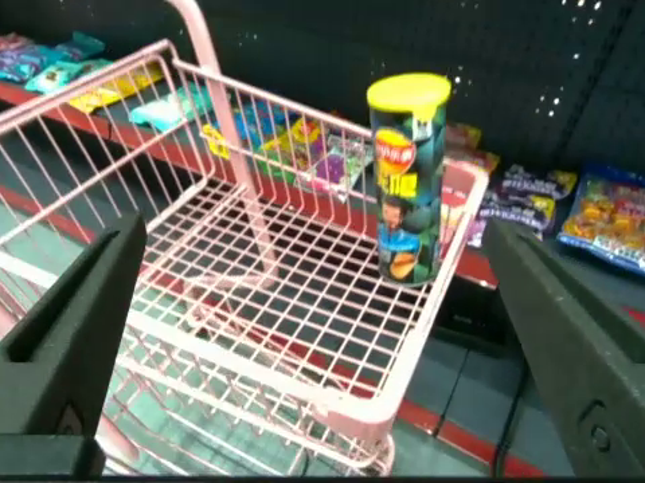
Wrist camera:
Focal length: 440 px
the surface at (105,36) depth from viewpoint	117 cm
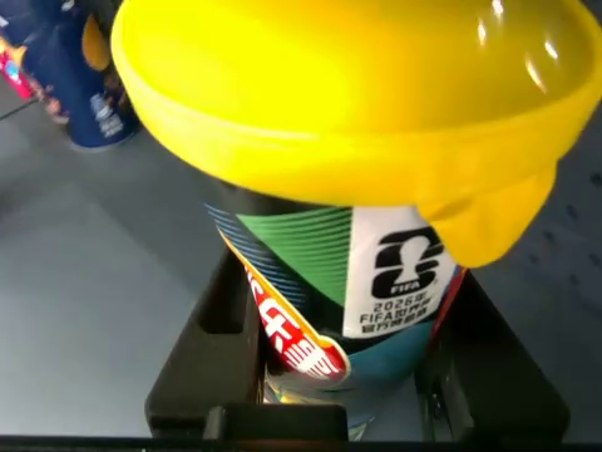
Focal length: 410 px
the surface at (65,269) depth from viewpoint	28 cm
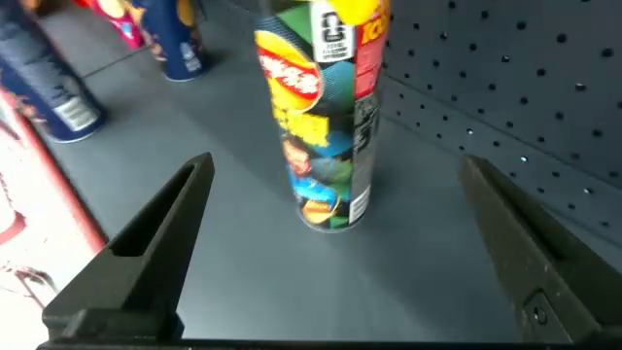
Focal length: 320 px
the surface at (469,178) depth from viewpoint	12 cm
